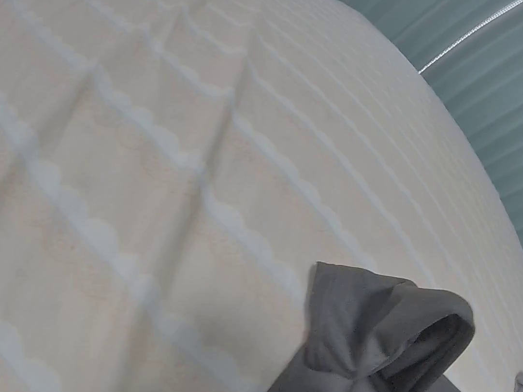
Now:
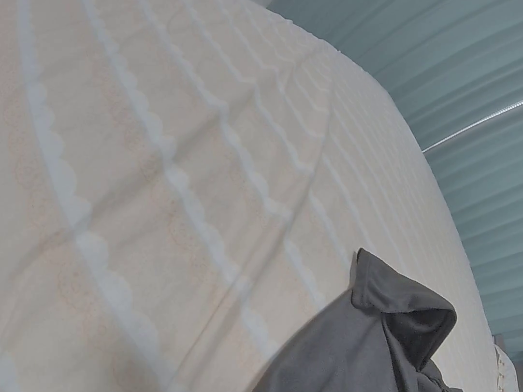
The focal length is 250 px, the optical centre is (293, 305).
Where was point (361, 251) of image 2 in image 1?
[319, 267]
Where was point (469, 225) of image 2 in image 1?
[491, 149]
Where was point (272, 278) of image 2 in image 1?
out of view
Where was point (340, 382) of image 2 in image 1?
out of view
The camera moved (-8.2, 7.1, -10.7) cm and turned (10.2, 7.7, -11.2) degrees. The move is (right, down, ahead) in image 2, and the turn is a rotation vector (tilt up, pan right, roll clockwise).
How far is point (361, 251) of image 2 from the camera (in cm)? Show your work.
In image 1: (319, 267)
Lens distortion: small
Without the rotation = (319, 267) rotated by (-10.2, -7.7, 11.2) degrees = (288, 314)
Shift in x = 288 - 361 = -73 px
Pixels from centre = 288 - 293 = -5 px
Depth = (focal length · move right - pixels from centre · move ahead) / shift = (250 · (-8.2) - (-5) · (-10.7)) / (-73) = (-2050 - 53.5) / (-73) = -2103.5 / (-73) = 28.8 cm
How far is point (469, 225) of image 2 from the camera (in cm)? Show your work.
In image 1: (491, 149)
Lens distortion: too large to triangulate
Estimated depth ≈ 127.5 cm
